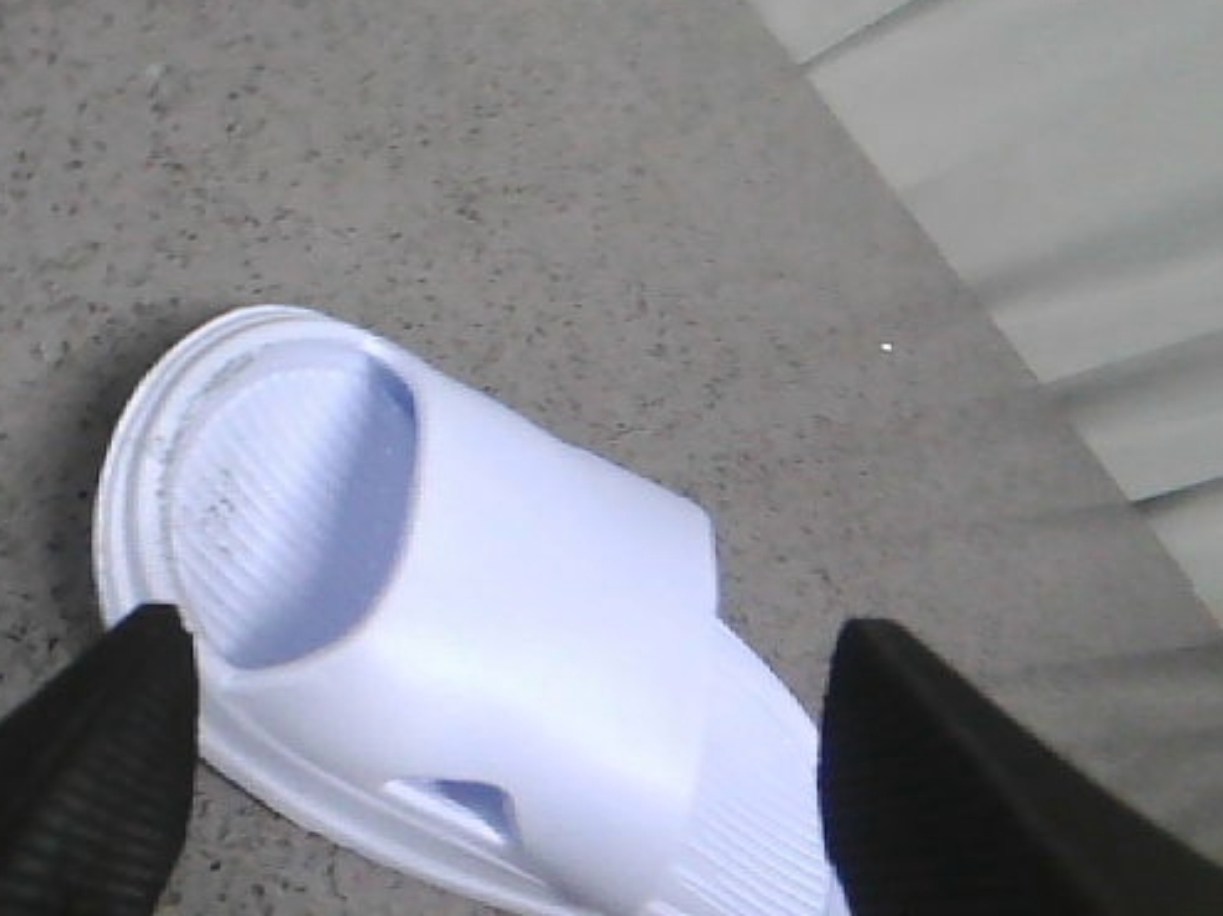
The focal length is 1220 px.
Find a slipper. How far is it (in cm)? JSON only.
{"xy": [476, 672], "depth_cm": 22.4}
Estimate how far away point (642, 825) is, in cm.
23.6
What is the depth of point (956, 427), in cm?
56.8
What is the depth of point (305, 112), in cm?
30.1
